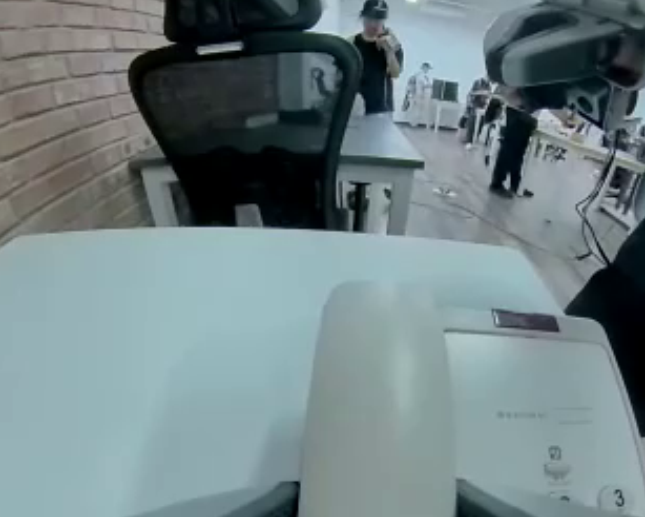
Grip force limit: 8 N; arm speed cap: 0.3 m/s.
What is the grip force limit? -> The grip force limit is 8 N.
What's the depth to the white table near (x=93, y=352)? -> Estimated at 23.7 centimeters.
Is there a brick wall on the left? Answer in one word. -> Yes
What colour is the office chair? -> The office chair is black.
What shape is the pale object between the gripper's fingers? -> Long with a rounded end
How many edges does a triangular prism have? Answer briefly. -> Nine edges
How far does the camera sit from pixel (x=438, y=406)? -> Pixel (x=438, y=406) sits about 10.2 centimeters away.
